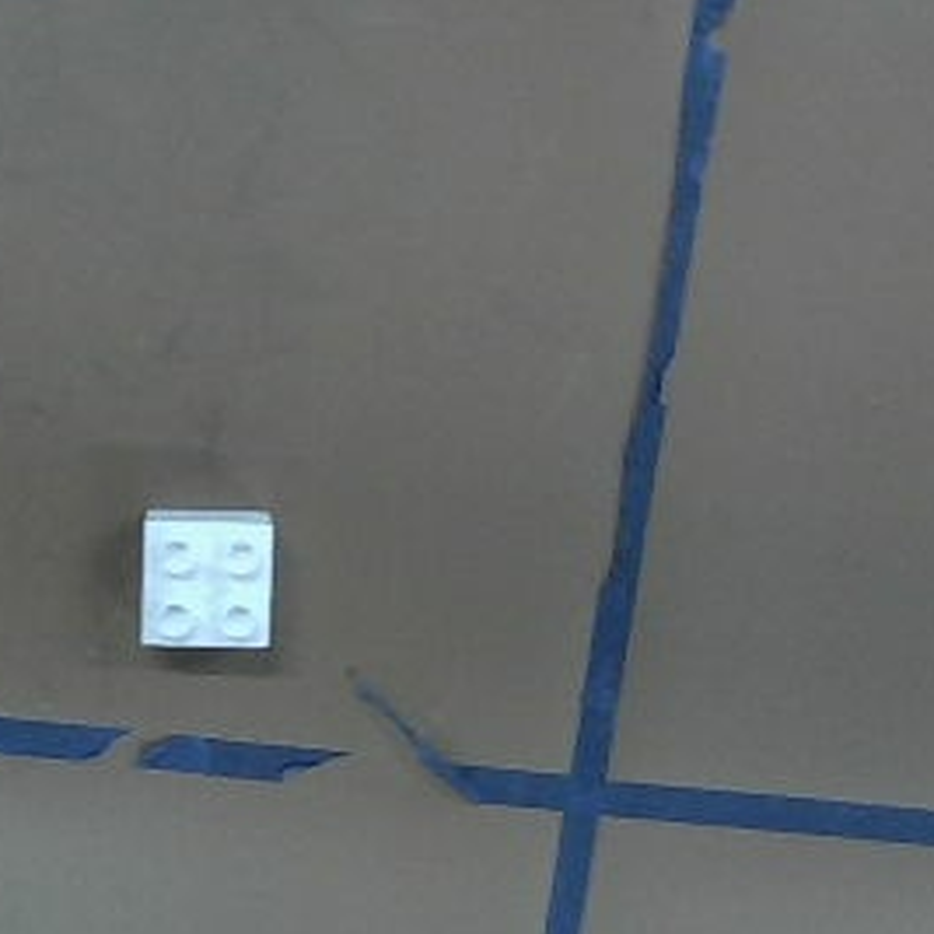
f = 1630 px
breadth of the white block seen at [208, 561] (centimetres) ... 3.1
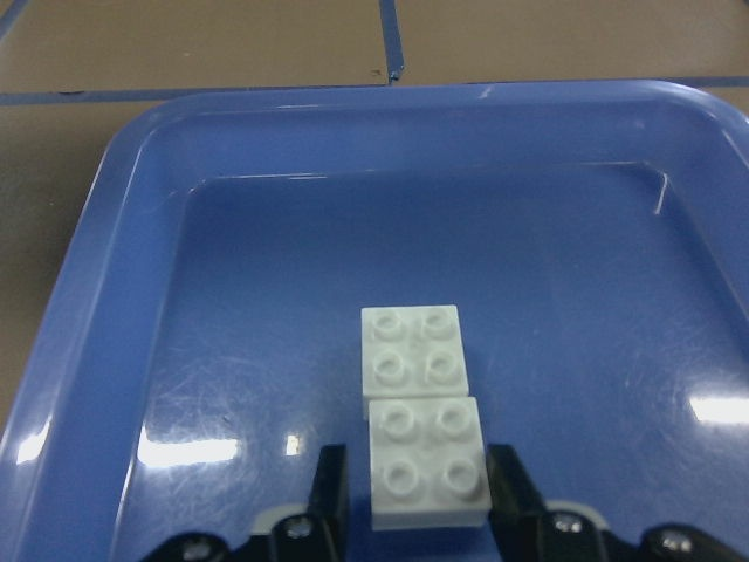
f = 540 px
breadth of the block seen at [427, 465] (centimetres) ... 3.2
